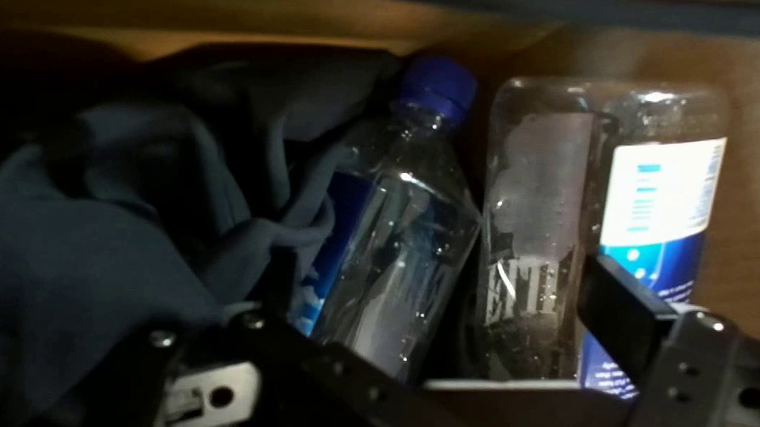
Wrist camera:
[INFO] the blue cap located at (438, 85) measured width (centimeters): 2.8
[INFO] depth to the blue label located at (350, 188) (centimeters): 17.1
